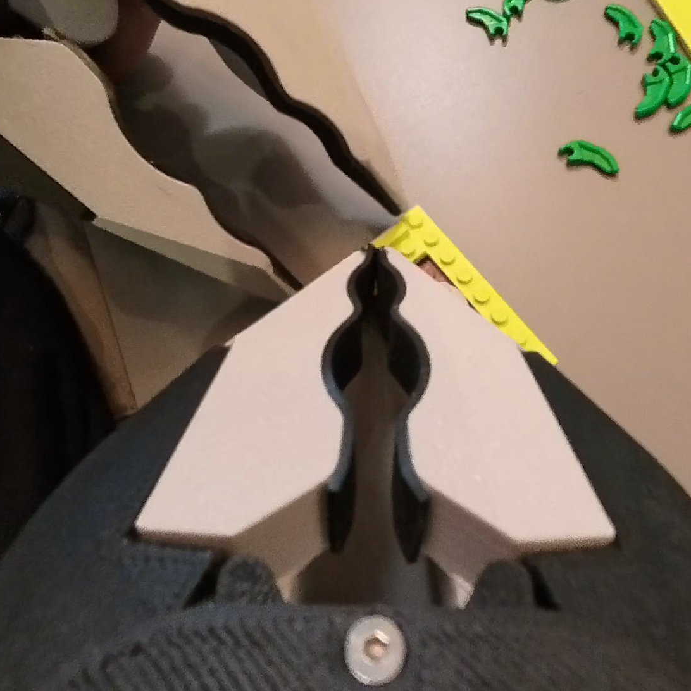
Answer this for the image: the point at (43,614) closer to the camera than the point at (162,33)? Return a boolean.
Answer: true
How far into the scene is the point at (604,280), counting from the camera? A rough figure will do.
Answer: 15 centimetres
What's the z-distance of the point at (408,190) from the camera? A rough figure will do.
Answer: 17 centimetres
